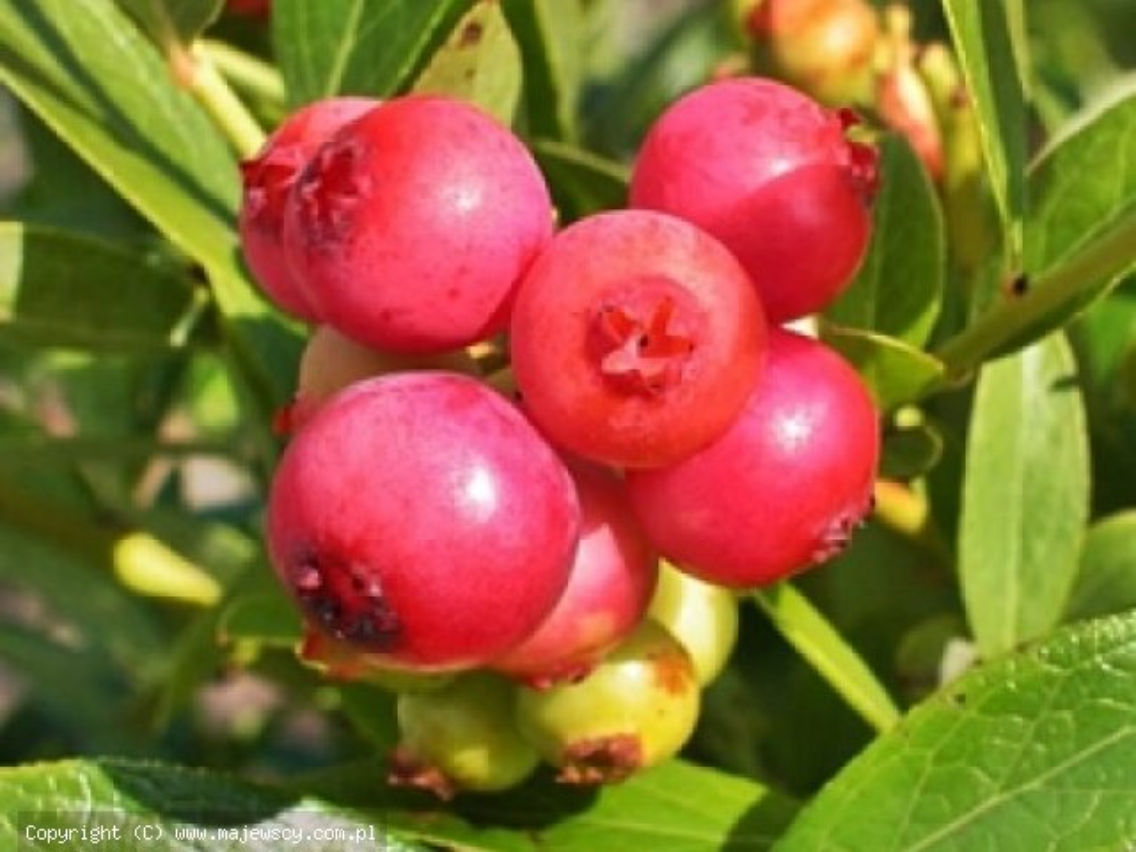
Query: Verify: width of the cluster of pink berries at 575,430 > 0.053 m?
Result: No.
Query: will need to grip the green leaf at 1023,496, how wide is it
Answer in a sentence.
Result: It measures about 0.007 m.
Query: How far is the cluster of pink berries at 575,430 located from the green leaf at 1023,496? Tell me briefly.
Result: Roughly 0.050 m in a straight line.
Query: What is the depth value of the pale green unripe fruit at 616,710? Answer in a sentence.
Result: Its depth is about 0.172 m.
